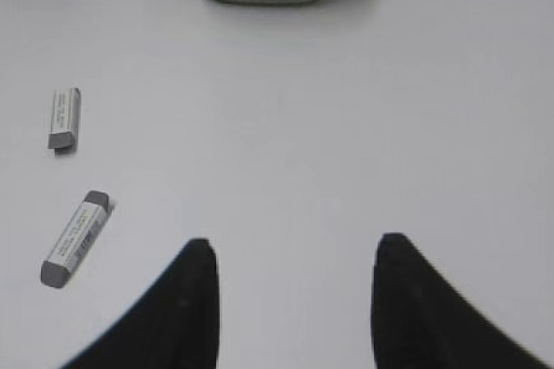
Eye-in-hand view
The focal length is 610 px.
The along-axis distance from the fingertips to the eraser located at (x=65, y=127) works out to 30.9 centimeters.
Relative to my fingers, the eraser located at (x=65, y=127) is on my left.
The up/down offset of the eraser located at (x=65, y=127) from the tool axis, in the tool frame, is 8.9 centimeters down.
